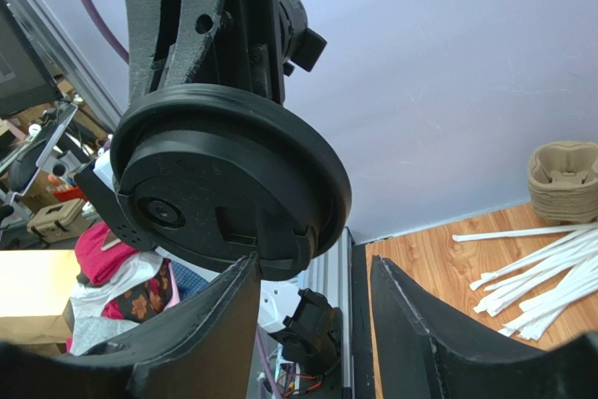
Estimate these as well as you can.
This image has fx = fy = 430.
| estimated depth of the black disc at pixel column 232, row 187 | 135 mm |
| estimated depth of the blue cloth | 905 mm |
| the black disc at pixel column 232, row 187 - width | 85 mm |
